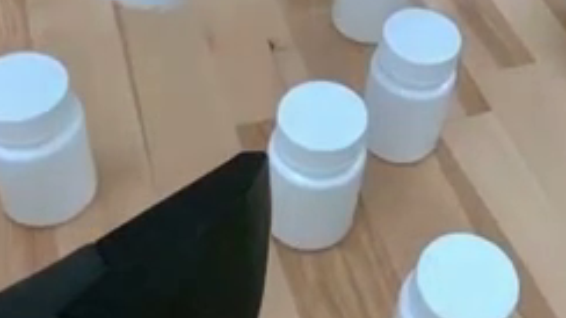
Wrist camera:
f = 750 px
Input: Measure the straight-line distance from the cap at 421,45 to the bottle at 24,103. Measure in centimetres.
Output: It comes to 16.0 centimetres.
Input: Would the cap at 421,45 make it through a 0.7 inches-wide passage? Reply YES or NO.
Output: NO.
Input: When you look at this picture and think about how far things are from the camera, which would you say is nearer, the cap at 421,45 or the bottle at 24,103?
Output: The bottle, by the look of it.
